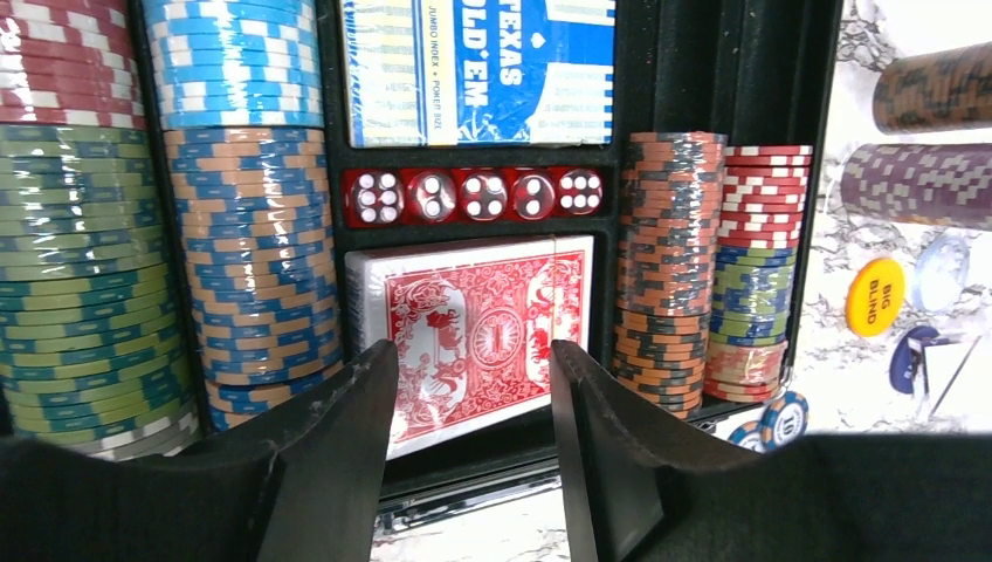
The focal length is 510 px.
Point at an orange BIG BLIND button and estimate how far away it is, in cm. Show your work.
Pixel: (876, 292)
Edge pixels: (862, 335), (888, 259)
Size in the image = √((888 − 862)² + (335 − 259)²) = 80 px
Physical size ≈ 4.7 cm
Depth = focal length × physical size ÷ size in the image = 510 × 4.7 ÷ 80 = 30.0 cm
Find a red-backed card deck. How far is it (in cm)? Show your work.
Pixel: (473, 301)
Edge pixels: (468, 242), (485, 425)
Size in the image = √((485 − 468)² + (425 − 242)²) = 184 px
Physical size ≈ 6.5 cm
Depth = focal length × physical size ÷ size in the image = 510 × 6.5 ÷ 184 = 18.0 cm
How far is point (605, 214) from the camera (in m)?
0.191
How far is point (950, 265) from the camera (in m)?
0.324
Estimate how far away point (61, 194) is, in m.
0.112
